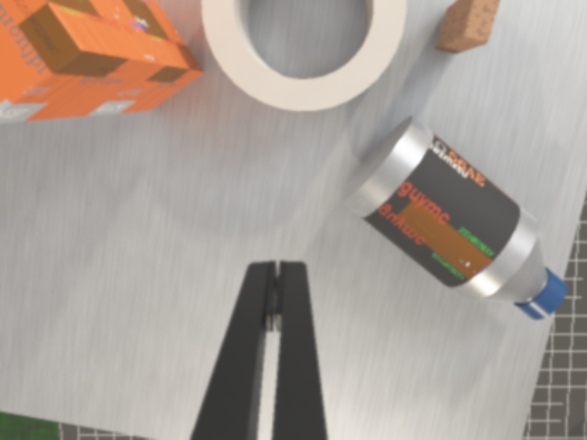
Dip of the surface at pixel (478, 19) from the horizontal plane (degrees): 0
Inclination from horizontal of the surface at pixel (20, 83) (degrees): 1
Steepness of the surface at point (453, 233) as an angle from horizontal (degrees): 6
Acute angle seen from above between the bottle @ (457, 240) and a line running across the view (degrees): 39
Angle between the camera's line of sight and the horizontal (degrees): 76
